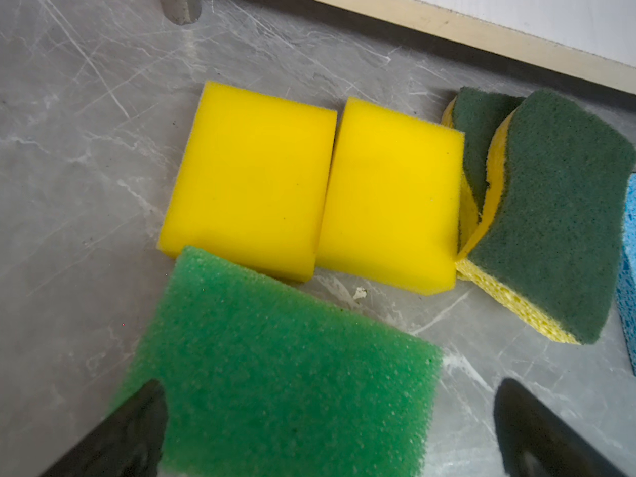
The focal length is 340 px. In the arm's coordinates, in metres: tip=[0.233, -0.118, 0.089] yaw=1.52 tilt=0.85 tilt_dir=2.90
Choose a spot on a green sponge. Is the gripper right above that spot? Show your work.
Green sponge: pixel (279, 382)
Where the gripper would land: (308, 387)
Offset right in the image ~ -0.011 m
Offset up in the image ~ 0.002 m
Image right, in the arm's axes = (cos(yaw), sin(yaw)) = (cos(1.52), sin(1.52)) = (0.051, 0.999)
Image up, in the arm's axes = (-sin(yaw), cos(yaw)) = (-0.999, 0.051)
Move = offset right * image right + offset up * image up = -0.011 * (0.051, 0.999) + 0.002 * (-0.999, 0.051) = (-0.003, -0.011) m
Target = tip + move = (0.233, -0.118) + (-0.003, -0.011) = (0.230, -0.129) m
Length of the move = sqrt((-0.003)**2 + (-0.011)**2) = 0.011 m
Lined up (within 0.02 m)? 0.011 < 0.02, so yes
